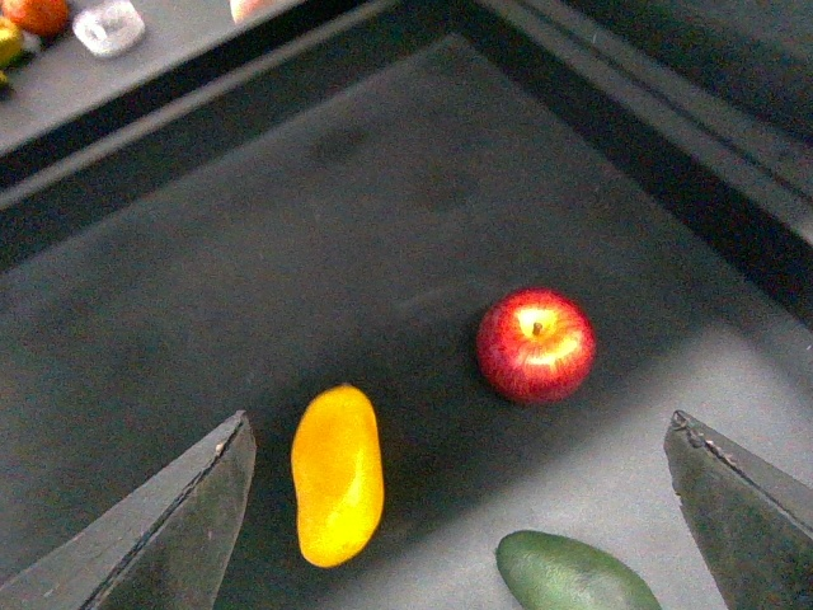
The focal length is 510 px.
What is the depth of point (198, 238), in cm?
52.6
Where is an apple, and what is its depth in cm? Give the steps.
Location: (536, 346)
Opposite edges: (493, 305), (576, 388)
Apparent span = √((576 − 493)² + (388 − 305)²) = 117 px
True span ≈ 7.9 cm
Distance = focal length × true span ÷ apparent span = 510 × 7.9 ÷ 117 = 34.4 cm
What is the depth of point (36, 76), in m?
0.772
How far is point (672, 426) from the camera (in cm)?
9.8
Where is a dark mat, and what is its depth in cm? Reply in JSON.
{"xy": [382, 192], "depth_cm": 50.4}
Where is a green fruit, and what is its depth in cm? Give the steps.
Location: (573, 573)
Opposite edges: (498, 569), (631, 569)
Apparent span = 631 − 498 = 133 px
True span ≈ 7.6 cm
Distance = focal length × true span ÷ apparent span = 510 × 7.6 ÷ 133 = 29.1 cm
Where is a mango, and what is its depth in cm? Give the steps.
Location: (337, 475)
Opposite edges: (329, 389), (346, 560)
Apparent span = √((346 − 329)² + (560 − 389)²) = 172 px
True span ≈ 11.5 cm
Distance = focal length × true span ÷ apparent span = 510 × 11.5 ÷ 172 = 34.1 cm
